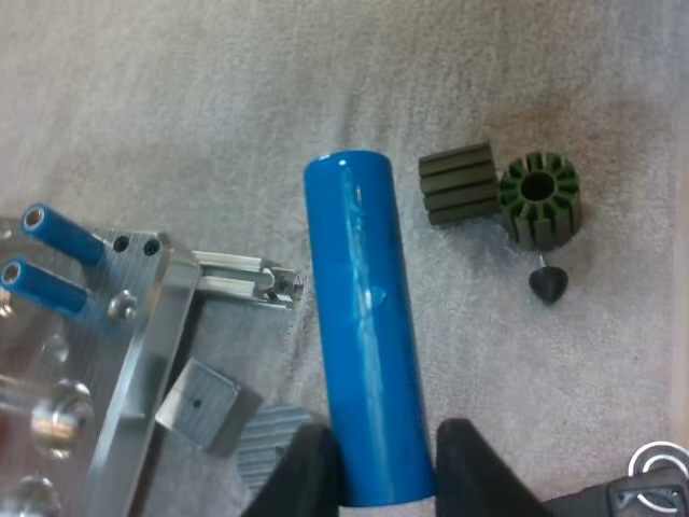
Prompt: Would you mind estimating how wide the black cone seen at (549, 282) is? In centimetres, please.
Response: 1.9 centimeters

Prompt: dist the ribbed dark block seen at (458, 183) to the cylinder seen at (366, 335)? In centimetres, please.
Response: Roughly 27.0 centimeters in a straight line.

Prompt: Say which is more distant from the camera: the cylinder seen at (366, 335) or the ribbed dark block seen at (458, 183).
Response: The ribbed dark block lies farther out.

